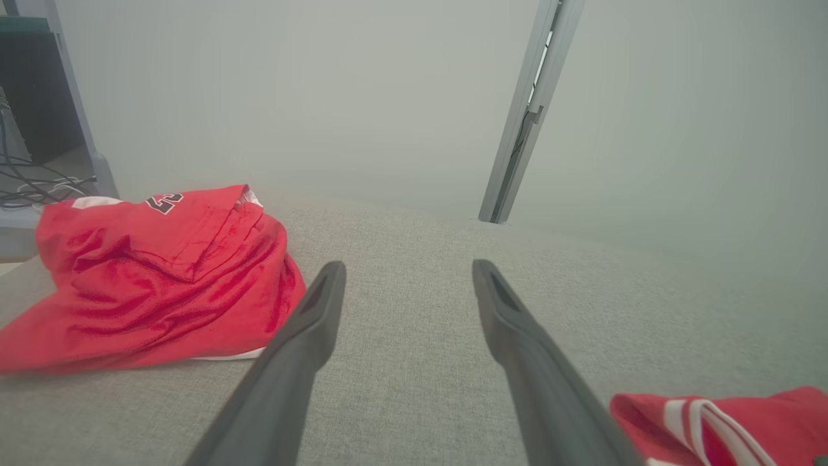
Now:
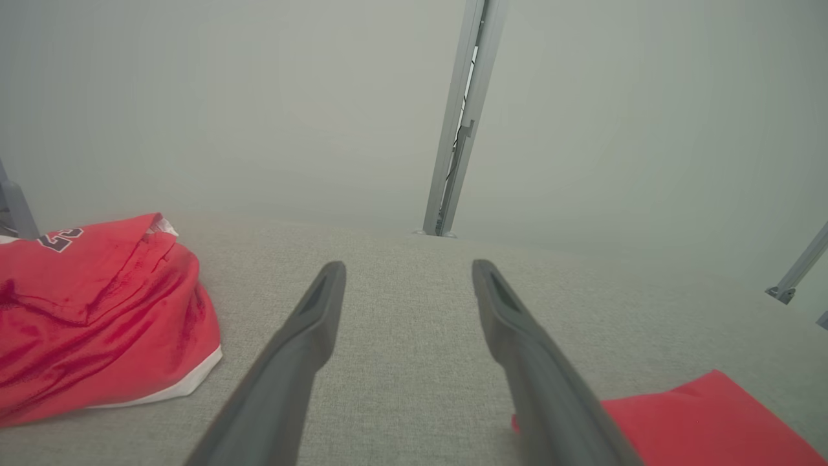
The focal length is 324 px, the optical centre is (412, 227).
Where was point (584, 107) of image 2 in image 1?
[665, 95]
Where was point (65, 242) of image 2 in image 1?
[168, 205]
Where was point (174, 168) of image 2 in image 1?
[246, 146]
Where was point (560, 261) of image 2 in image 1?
[634, 257]
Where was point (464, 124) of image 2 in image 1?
[532, 110]
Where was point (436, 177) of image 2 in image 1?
[497, 164]
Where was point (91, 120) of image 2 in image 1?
[174, 98]
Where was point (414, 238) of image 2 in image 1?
[477, 224]
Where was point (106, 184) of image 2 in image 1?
[185, 158]
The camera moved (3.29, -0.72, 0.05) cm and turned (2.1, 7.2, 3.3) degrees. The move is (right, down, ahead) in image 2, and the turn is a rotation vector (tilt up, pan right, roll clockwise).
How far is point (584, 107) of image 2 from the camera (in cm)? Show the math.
Match in image 1: (665, 95)
Lens distortion: too large to triangulate
Depth by eye ~ 66.8 cm
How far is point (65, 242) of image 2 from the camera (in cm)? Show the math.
Match in image 1: (168, 205)
Lens distortion: too large to triangulate
Depth by eye ~ 23.2 cm
